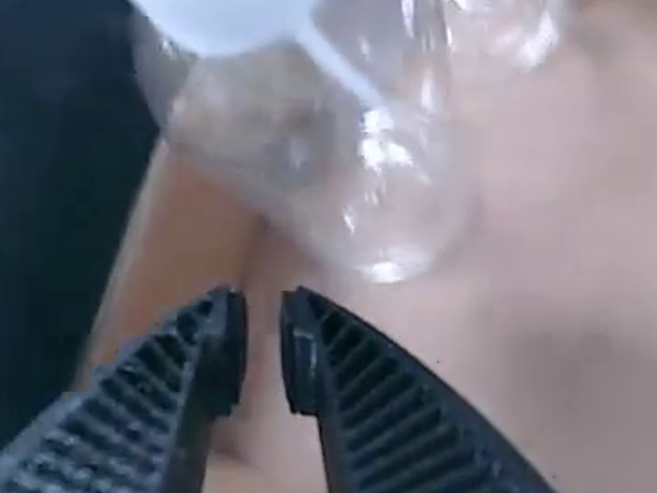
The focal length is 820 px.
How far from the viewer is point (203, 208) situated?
0.168m

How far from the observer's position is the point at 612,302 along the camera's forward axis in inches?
6.76

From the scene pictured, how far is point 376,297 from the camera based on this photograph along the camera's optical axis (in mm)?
181

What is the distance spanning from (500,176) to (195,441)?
0.098 m

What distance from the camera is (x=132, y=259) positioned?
149 millimetres

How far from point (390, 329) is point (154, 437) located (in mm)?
87

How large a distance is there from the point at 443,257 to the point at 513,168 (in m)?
0.025

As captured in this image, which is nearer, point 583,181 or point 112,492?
point 112,492

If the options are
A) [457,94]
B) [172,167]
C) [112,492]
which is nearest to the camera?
[112,492]

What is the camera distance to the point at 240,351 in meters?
0.130

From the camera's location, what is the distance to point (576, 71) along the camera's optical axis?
0.181 metres

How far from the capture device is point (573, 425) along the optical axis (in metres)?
0.169

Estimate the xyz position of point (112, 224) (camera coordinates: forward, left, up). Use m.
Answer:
(0.212, 0.056, 0.006)

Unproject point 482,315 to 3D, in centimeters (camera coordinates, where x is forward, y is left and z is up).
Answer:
(17.6, -3.3, -1.5)

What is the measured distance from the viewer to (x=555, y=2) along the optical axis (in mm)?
184

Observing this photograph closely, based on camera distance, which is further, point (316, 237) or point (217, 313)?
point (316, 237)

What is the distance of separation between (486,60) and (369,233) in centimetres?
4.8

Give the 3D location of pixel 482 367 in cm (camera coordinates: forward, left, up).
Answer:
(17.5, -3.2, -2.5)

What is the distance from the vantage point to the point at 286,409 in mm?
181

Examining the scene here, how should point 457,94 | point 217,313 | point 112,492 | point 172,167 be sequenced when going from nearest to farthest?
point 112,492
point 217,313
point 172,167
point 457,94

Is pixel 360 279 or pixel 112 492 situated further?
pixel 360 279

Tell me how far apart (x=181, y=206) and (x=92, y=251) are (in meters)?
0.060

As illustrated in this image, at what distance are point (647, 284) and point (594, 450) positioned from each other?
0.035 meters
